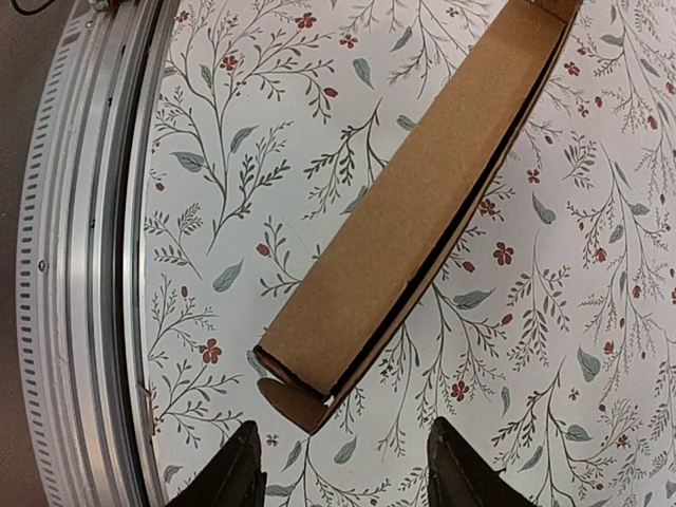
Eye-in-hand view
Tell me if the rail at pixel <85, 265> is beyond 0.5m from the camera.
Nope
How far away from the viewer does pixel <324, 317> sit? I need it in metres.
About 0.119m
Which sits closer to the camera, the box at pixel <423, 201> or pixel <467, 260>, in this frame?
The box at pixel <423, 201>
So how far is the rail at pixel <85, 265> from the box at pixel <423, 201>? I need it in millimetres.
About 289mm
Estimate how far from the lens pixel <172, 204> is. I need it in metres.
About 0.263m
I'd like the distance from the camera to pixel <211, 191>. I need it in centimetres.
About 26.2cm
